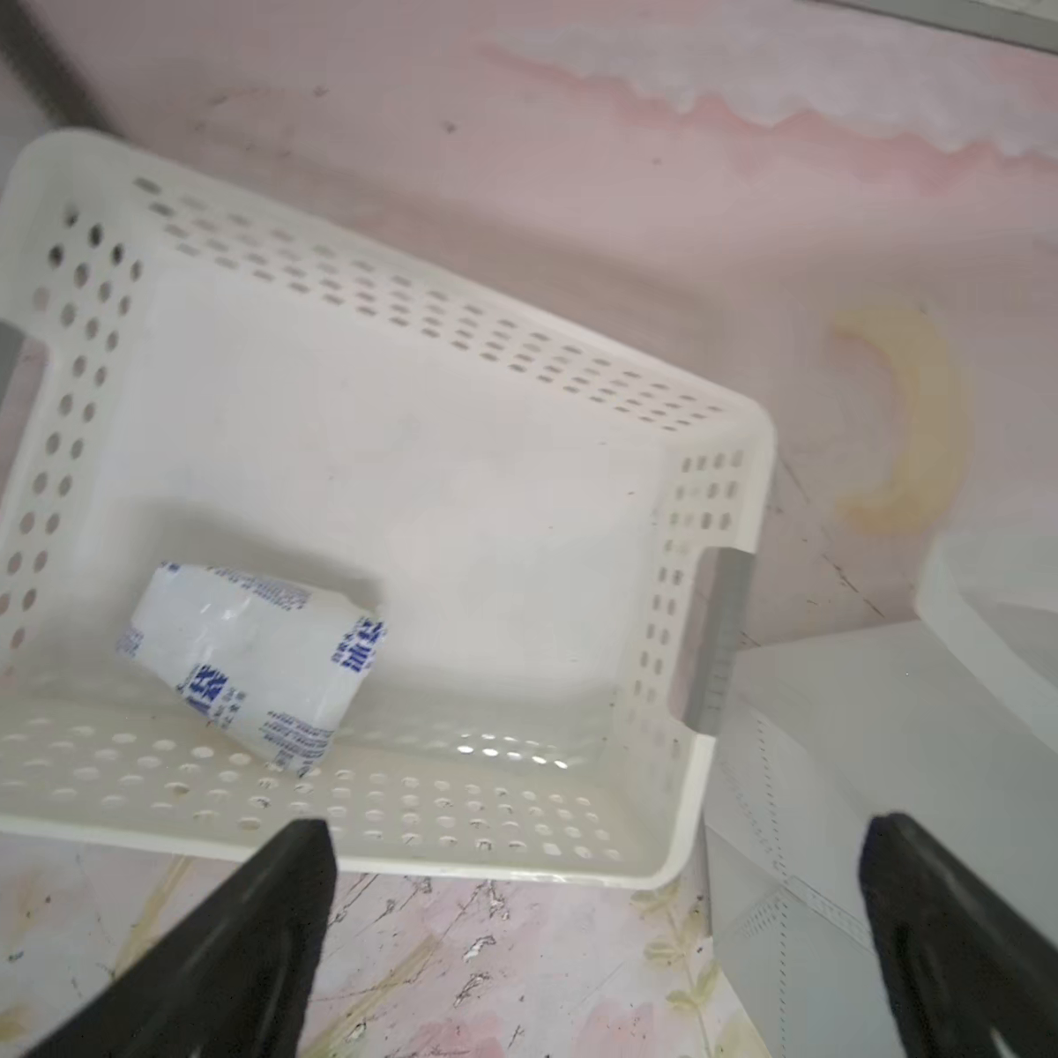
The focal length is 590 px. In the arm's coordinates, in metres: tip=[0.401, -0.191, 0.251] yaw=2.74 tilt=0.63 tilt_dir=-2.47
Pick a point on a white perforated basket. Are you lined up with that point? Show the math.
White perforated basket: pixel (312, 413)
Spot straight below the gripper: (456, 654)
Offset right in the image ≈ -0.069 m
Offset up in the image ≈ 0.111 m
Image right, in the arm's axes = (cos(yaw), sin(yaw)) = (cos(2.74), sin(2.74)) = (-0.920, 0.391)
Image up, in the arm's axes = (-sin(yaw), cos(yaw)) = (-0.391, -0.920)
Move = offset right · image right + offset up · image up = -0.069 · (-0.920, 0.391) + 0.111 · (-0.391, -0.920) = (0.020, -0.129) m
Target = tip + move = (0.401, -0.191) + (0.020, -0.129) = (0.421, -0.320) m
Distance to move = √(0.020² + (-0.129)²) = 0.131 m
Lined up (within 0.02 m)? 0.131 ≥ 0.02, so no
